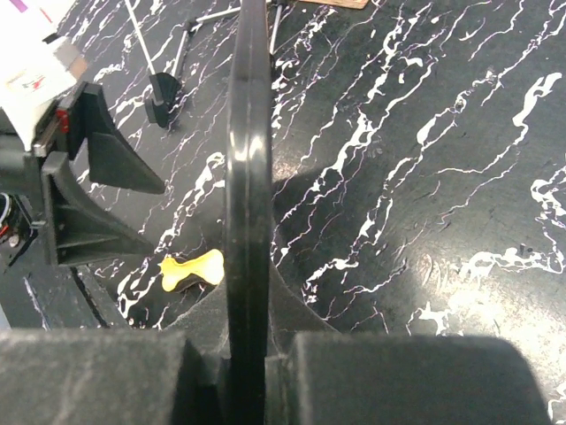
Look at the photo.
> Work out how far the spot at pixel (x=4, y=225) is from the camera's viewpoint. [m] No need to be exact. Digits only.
0.57
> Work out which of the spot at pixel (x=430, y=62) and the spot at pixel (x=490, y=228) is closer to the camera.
spot at pixel (x=490, y=228)
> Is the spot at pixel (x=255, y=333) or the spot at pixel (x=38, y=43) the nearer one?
spot at pixel (x=255, y=333)
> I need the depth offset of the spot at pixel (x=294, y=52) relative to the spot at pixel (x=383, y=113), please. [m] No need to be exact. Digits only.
0.07
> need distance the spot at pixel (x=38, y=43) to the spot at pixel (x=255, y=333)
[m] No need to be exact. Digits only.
0.26
